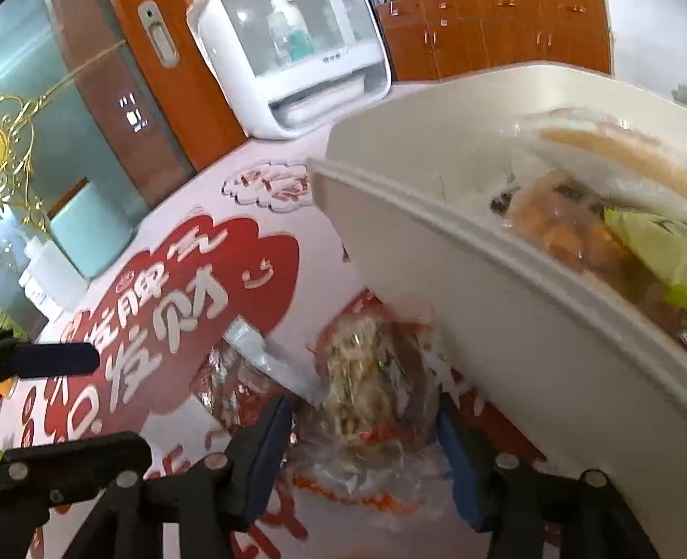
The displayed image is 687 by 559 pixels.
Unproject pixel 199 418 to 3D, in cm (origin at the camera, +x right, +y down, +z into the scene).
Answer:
(-8.3, 7.6, 15.3)

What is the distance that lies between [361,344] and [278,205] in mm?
222

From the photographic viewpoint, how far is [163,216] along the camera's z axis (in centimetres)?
43.2

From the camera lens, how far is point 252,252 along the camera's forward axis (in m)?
0.25

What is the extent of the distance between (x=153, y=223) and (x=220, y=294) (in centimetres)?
30.6

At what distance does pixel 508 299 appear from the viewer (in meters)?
0.06

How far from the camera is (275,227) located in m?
0.27

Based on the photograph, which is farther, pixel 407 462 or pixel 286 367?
pixel 286 367

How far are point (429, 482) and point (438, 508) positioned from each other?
12mm

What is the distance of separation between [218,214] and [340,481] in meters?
0.32

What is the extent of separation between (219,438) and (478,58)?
1995 millimetres

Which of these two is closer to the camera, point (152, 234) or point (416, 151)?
point (416, 151)

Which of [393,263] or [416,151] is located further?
[416,151]

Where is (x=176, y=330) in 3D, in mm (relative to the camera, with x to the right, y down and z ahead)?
(-127, 35, 216)

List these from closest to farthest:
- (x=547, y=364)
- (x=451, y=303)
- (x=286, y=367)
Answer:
1. (x=547, y=364)
2. (x=451, y=303)
3. (x=286, y=367)

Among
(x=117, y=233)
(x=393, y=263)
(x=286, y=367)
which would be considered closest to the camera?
(x=393, y=263)

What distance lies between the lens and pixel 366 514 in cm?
9.7

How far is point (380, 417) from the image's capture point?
0.322 feet

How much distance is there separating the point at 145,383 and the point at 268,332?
0.11 metres

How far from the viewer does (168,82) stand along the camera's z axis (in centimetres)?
42.3

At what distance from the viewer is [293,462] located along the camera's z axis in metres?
0.12

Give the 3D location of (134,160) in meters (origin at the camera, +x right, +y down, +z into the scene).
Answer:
(-0.386, -0.231, 0.468)

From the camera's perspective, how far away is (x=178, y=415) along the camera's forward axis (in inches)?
6.25
